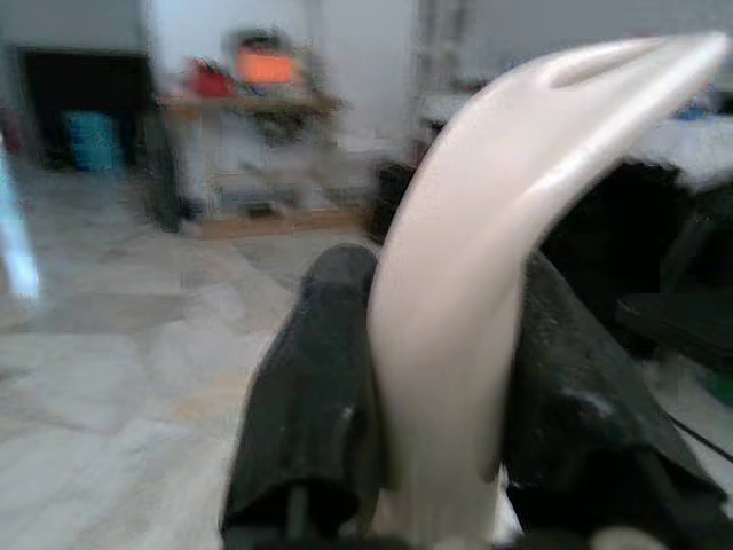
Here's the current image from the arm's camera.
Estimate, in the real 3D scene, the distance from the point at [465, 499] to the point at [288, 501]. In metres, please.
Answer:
about 0.026m
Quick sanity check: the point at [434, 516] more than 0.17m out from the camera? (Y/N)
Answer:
N
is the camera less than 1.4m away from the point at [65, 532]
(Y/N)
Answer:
Y
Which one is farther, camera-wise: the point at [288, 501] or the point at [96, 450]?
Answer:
the point at [96, 450]
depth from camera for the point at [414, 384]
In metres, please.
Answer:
about 0.060m
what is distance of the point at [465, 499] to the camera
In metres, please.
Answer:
about 0.069m
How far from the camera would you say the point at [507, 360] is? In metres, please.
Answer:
about 0.060m
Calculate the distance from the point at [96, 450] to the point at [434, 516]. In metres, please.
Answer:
about 1.170m
